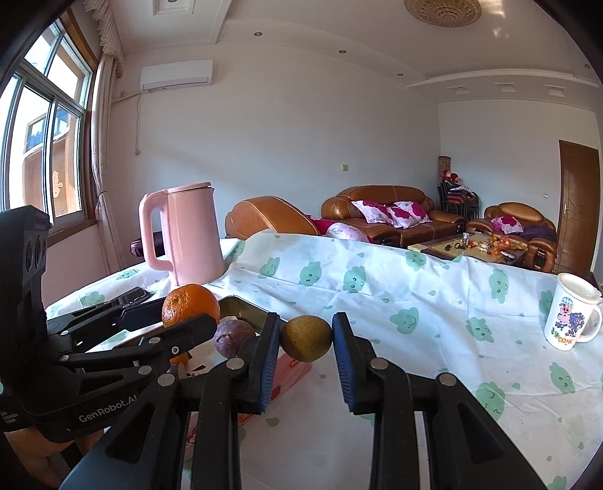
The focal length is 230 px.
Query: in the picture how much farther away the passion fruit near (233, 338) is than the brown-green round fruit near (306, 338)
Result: 0.13m
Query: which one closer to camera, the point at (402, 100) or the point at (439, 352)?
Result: the point at (439, 352)
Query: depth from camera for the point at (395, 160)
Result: 3.27m
